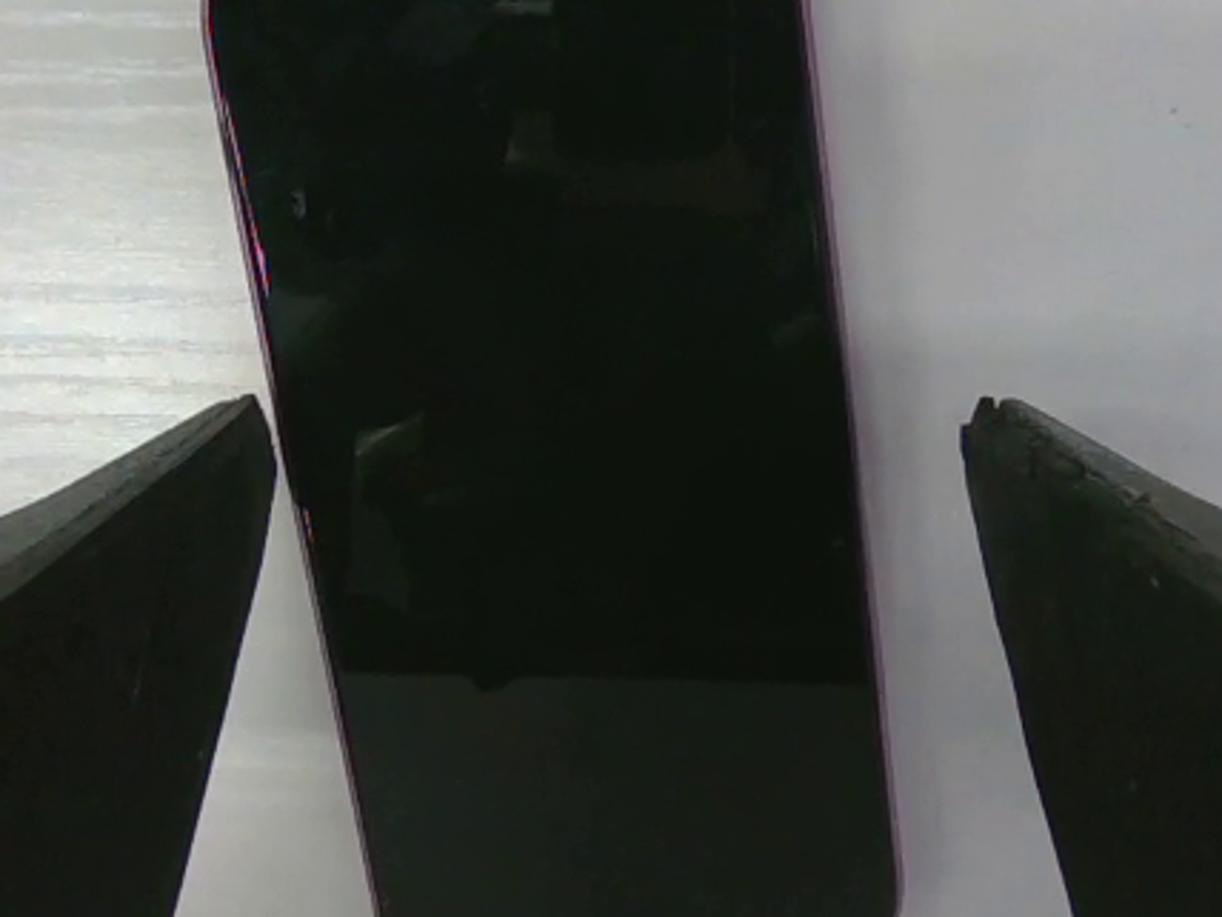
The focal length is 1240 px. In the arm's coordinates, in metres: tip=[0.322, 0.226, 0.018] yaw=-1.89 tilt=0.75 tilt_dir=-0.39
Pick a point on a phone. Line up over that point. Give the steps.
Phone: at (515, 61)
Where the gripper would land: (615, 416)
Error right in the image ~ -0.012 m
Error up in the image ~ 0.043 m
Image right, in the arm's axes = (cos(yaw), sin(yaw)) = (cos(-1.89), sin(-1.89)) = (-0.314, -0.949)
Image up, in the arm's axes = (-sin(yaw), cos(yaw)) = (0.949, -0.314)
Move = error right * image right + error up * image up = -0.012 * (-0.314, -0.949) + 0.043 * (0.949, -0.314) = (0.045, -0.002) m
Goal = tip + move = (0.322, 0.226) + (0.045, -0.002) = (0.367, 0.224) m
Distance to move = sqrt(0.045**2 + (-0.002)**2) = 0.045 m
Lined up to begin with (within 0.02 m)? 0.045 >= 0.02, so no
